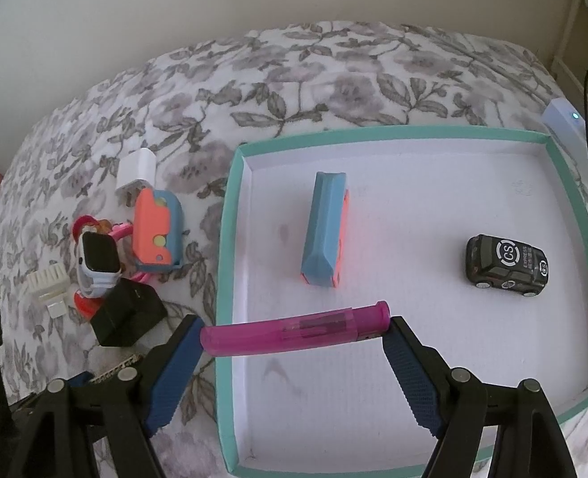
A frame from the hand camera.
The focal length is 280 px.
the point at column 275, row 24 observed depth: 36.2 centimeters.
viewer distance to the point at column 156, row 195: 21.0 centimeters.
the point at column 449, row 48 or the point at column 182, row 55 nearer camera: The point at column 449, row 48.
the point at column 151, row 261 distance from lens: 18.4 centimeters.
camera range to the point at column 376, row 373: 15.0 centimeters.
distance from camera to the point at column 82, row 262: 15.2 centimeters.
